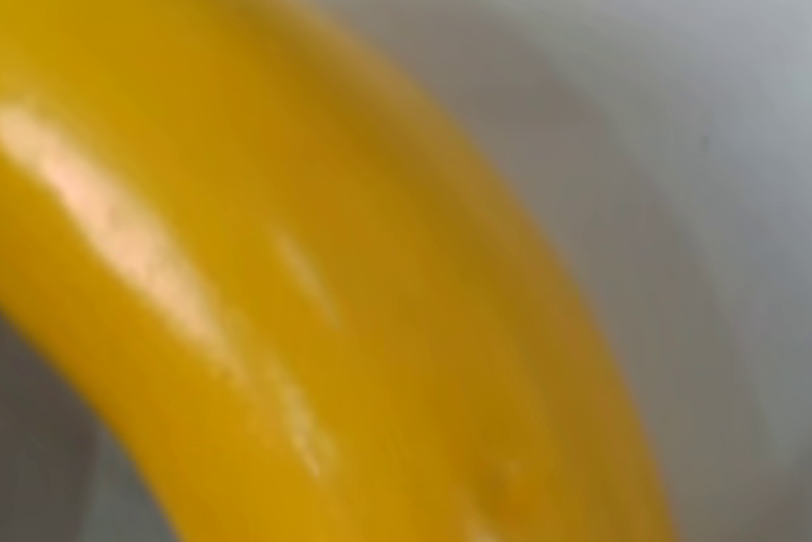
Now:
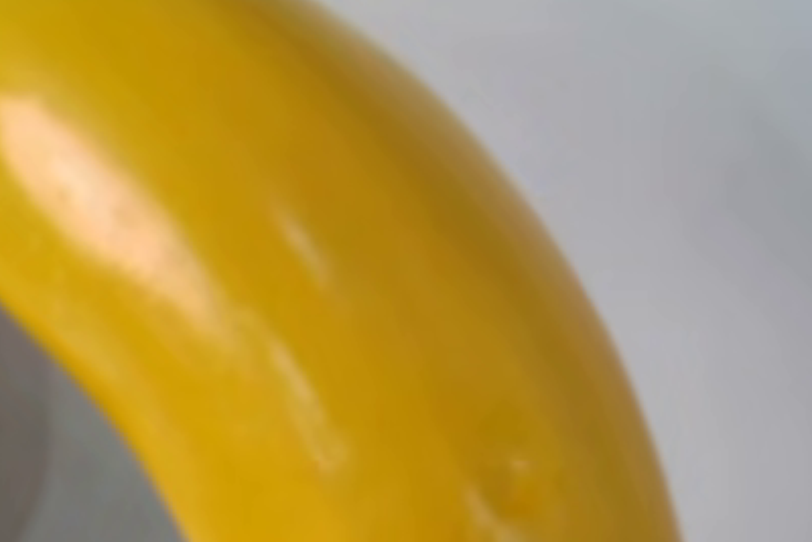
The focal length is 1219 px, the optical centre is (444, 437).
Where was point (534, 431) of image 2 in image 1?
moved
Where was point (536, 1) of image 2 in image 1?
out of view
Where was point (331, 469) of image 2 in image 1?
moved
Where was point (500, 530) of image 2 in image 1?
moved
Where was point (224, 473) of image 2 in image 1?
moved
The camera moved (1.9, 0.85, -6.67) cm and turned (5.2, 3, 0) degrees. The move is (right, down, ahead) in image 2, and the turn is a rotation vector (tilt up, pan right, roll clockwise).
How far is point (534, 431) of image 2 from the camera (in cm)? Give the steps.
Same point in image 1: it moved, so can't triangulate
Depth: about 8.0 cm
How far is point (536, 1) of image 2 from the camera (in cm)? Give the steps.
Same point in image 1: out of view, so can't triangulate
Depth: about 16.7 cm
